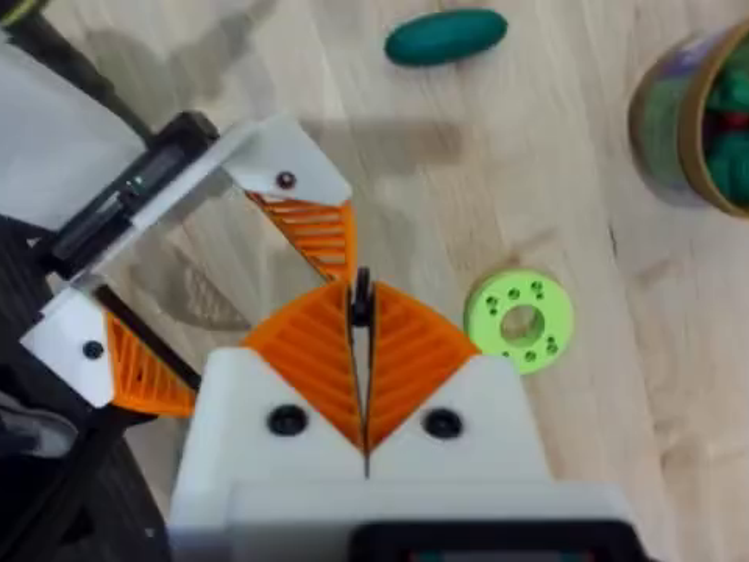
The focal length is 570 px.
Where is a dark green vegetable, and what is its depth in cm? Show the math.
Position in the image: (447, 36)
Edge pixels: (384, 49), (507, 24)
Size in pixels = √((507 − 384)² + (49 − 24)²) = 126 px
True size ≈ 8.9 cm
Distance = focal length × true size ÷ size in pixels = 570 × 8.9 ÷ 126 = 40.3 cm
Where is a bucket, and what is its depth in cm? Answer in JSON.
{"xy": [676, 85], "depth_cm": 39.7}
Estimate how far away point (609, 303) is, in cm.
49.6
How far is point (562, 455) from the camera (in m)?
0.529
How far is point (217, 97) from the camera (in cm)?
43.0
